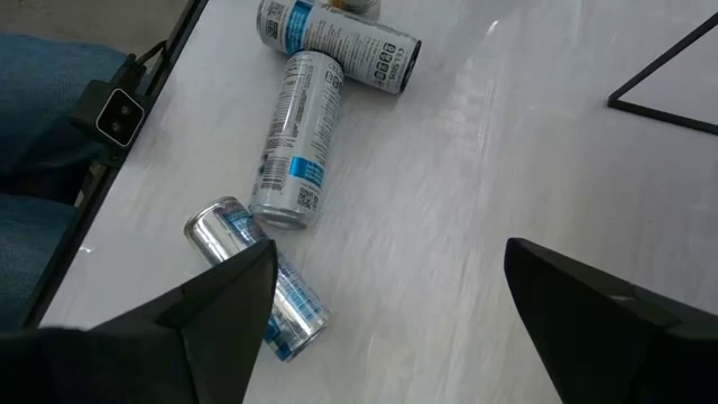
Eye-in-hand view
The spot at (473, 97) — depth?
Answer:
Maybe 38.6 centimeters.
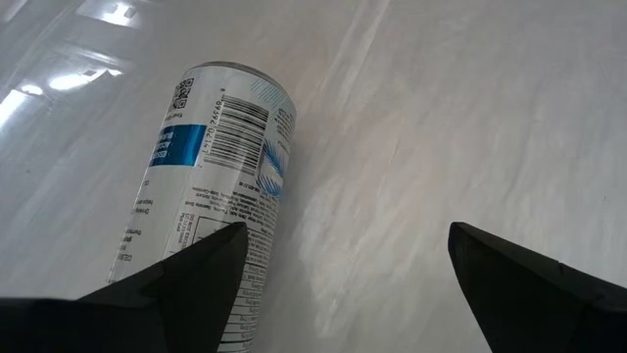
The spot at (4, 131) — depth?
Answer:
Maybe 20.3 centimeters.
